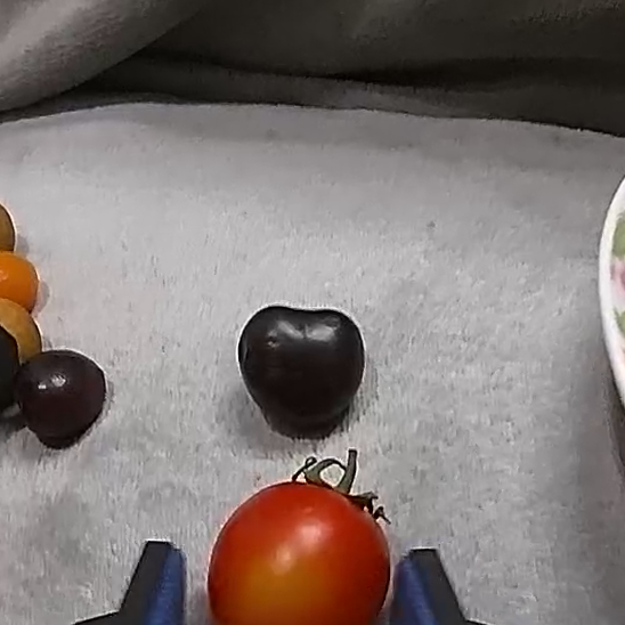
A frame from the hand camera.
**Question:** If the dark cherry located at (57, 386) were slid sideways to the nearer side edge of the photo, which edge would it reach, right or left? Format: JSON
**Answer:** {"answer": "left"}

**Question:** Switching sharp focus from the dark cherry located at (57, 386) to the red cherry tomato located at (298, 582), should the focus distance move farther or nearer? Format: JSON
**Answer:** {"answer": "nearer"}

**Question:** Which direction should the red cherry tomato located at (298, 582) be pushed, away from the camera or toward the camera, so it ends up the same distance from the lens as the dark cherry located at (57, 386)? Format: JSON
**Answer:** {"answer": "away from the camera"}

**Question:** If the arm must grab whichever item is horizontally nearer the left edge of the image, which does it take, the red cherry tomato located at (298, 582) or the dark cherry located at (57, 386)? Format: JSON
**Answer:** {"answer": "the dark cherry"}

